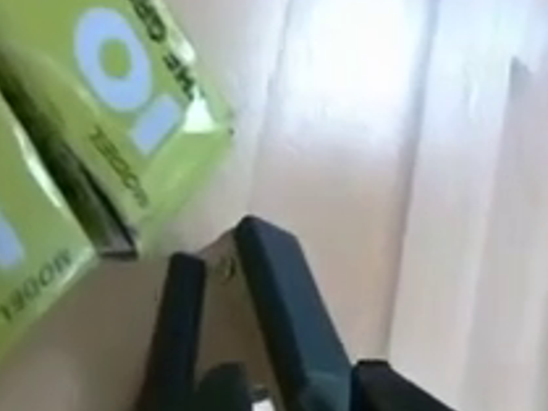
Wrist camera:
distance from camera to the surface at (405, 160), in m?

0.194 m

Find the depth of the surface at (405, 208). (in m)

0.194 m

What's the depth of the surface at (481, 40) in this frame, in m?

0.220 m

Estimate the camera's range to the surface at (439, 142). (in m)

0.205 m

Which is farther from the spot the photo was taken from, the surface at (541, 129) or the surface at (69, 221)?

The surface at (541, 129)

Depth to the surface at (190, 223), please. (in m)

0.144 m

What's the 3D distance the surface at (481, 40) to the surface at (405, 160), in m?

0.047 m

